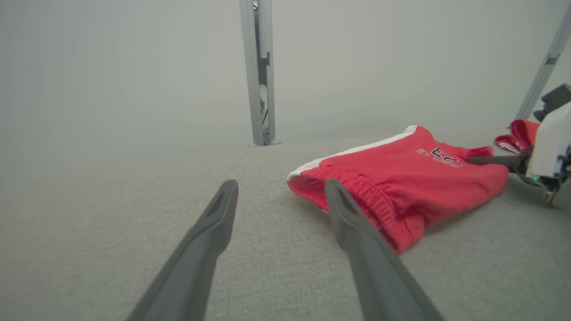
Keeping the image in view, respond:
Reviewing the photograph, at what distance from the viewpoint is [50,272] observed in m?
0.182

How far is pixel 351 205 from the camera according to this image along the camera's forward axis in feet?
0.283

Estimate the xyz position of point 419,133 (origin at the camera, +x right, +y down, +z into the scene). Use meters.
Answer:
(0.229, -0.062, 0.371)

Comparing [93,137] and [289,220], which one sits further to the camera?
[93,137]

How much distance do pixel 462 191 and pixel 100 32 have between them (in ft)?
2.407

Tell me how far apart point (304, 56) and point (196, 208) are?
530mm

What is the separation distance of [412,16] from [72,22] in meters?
0.844

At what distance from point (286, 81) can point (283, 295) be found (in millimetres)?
586

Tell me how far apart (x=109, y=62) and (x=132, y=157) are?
0.861 feet

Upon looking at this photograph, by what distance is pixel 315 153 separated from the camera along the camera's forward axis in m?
0.362

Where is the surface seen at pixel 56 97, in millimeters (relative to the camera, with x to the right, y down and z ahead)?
(-583, -185, 528)

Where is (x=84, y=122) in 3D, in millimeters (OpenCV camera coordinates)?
(-547, -129, 576)

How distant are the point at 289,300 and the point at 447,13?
2.747 ft

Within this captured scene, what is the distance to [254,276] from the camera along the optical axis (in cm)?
17.8

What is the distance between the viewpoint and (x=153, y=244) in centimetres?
20.7

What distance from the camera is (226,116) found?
0.643 meters

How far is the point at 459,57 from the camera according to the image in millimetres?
674

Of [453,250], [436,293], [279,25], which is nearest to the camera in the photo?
[436,293]

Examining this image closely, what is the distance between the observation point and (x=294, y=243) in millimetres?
204

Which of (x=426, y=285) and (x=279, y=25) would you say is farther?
(x=279, y=25)

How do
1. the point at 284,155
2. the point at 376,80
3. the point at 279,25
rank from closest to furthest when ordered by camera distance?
the point at 284,155 < the point at 279,25 < the point at 376,80

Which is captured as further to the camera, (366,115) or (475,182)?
(366,115)

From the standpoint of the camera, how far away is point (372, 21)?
0.583 metres
